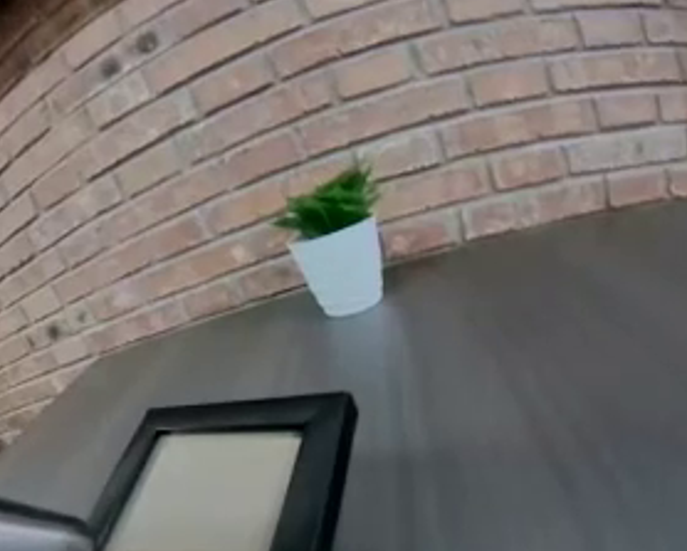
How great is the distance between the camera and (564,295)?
13.73 inches

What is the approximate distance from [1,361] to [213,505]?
0.992m

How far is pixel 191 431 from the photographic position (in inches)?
5.33

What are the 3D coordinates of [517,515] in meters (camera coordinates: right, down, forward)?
(0.090, 0.110, 0.152)

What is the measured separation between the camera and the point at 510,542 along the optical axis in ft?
0.455

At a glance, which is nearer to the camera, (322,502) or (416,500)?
(322,502)

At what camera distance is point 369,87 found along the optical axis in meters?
0.536

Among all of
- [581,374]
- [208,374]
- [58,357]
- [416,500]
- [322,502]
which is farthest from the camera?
[58,357]

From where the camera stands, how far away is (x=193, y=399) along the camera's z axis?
0.366 meters

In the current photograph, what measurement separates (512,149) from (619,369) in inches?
15.92

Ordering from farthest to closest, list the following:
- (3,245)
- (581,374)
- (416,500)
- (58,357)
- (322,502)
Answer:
(58,357)
(3,245)
(581,374)
(416,500)
(322,502)

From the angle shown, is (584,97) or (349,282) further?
(584,97)

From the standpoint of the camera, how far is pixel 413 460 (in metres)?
0.206

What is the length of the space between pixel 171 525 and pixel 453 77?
600 mm

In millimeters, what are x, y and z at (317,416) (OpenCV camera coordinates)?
(-9, 51, 130)

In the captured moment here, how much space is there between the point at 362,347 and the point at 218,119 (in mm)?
410

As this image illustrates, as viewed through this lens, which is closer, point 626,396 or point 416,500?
point 416,500

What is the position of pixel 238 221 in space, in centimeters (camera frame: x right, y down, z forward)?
(-16.3, -9.0, 59.3)

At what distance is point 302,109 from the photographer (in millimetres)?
546

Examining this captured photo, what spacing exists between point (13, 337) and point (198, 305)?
1.669 ft

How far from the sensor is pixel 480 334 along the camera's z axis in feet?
1.067

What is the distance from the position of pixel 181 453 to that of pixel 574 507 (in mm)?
185

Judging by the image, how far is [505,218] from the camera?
1.891 ft
